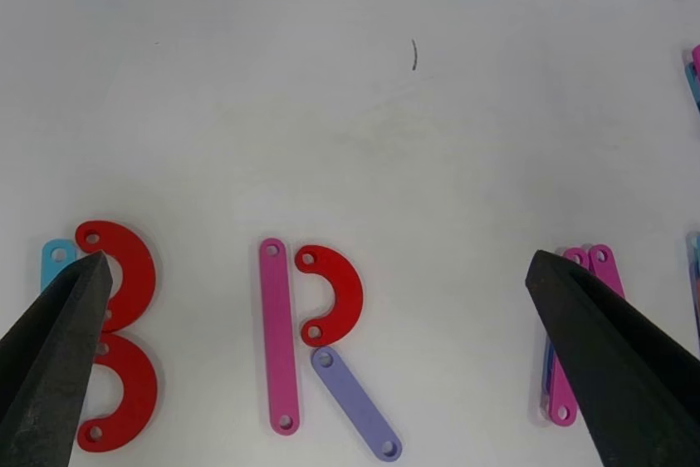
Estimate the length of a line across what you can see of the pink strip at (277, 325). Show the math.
Physical span ≈ 13.0 cm
Edges: (271, 238), (285, 435)
Span in the image = √((285 - 271)² + (435 - 238)²) = 197 px
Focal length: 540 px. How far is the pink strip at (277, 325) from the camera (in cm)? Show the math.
Distance = focal length · physical span / span in the image = 540 · 13.0 / 197 = 35.6 cm
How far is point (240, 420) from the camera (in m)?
0.34
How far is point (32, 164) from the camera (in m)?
0.35
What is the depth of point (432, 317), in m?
0.38
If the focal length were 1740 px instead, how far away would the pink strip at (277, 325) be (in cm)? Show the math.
Distance = focal length · physical span / span in the image = 1740 · 13.0 / 197 = 114.8 cm
